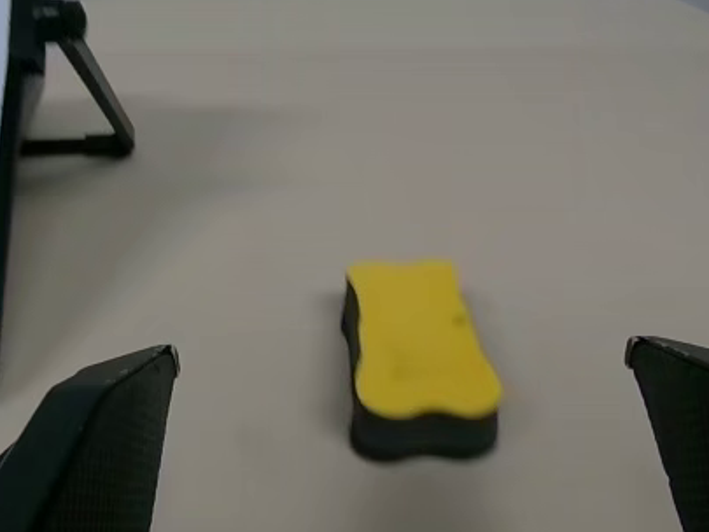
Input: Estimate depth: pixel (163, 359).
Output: 0.097 metres
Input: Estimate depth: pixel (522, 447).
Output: 0.175 metres
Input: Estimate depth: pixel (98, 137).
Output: 0.310 metres
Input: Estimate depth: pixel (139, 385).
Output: 0.085 metres
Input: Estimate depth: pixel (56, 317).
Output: 0.215 metres
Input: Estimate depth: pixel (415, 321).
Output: 0.196 metres
